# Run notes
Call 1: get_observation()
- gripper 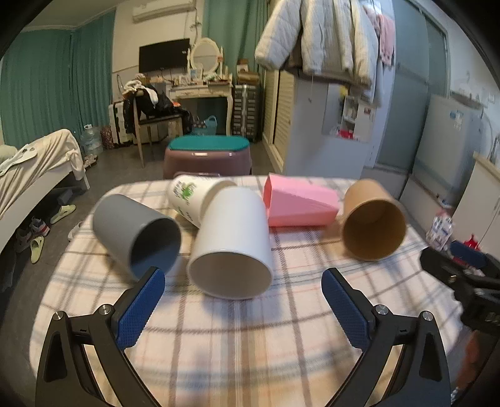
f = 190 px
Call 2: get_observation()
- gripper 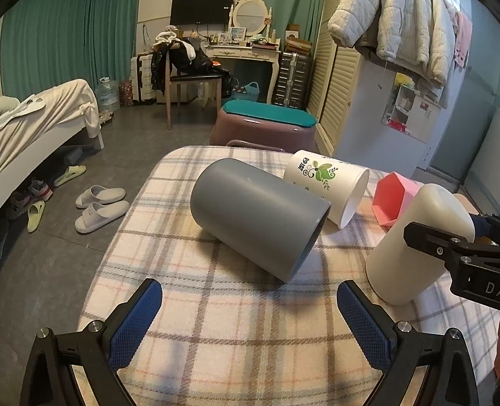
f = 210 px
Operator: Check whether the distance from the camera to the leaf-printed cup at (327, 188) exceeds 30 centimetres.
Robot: Nope
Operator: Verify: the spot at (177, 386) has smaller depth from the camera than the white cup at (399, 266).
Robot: Yep
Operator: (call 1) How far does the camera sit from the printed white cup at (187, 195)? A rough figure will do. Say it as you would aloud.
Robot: Twenty-one centimetres
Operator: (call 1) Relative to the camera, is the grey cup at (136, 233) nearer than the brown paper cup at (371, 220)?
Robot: Yep
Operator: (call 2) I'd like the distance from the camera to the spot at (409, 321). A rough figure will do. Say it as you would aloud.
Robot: Fourteen centimetres
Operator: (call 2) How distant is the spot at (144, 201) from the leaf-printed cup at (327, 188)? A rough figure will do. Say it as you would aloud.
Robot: Twenty centimetres
